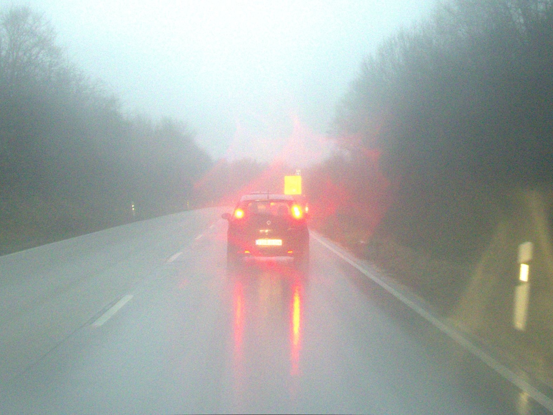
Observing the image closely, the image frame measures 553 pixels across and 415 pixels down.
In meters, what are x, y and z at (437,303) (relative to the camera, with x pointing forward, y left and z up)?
(16.59, -2.26, -1.33)

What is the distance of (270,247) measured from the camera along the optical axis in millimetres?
22867

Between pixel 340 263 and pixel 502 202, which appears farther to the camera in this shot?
pixel 340 263

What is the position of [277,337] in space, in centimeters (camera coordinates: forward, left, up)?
(2287, -2, -249)

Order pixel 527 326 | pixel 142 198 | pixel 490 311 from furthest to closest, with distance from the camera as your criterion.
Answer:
pixel 142 198
pixel 490 311
pixel 527 326

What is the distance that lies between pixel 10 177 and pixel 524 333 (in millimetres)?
37952

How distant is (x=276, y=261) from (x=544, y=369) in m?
12.5

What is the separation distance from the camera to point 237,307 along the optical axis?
75.5 feet

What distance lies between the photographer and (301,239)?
22881mm

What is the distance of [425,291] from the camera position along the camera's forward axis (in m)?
18.7

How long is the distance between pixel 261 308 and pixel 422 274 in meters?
3.65

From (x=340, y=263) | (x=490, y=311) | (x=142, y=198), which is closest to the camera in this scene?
(x=490, y=311)

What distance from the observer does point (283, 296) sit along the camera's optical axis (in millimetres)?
22872

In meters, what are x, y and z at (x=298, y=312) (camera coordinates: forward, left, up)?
(22.97, -0.43, -2.03)

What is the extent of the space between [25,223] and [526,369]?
3366 cm

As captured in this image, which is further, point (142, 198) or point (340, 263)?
point (142, 198)

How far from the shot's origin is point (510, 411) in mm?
12865

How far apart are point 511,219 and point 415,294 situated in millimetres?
4963

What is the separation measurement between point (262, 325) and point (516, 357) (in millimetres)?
12115

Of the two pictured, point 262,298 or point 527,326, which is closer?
point 527,326

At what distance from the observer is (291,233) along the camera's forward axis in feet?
75.0

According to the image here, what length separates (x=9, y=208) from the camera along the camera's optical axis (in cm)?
4335

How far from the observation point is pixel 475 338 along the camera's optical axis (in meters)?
12.7
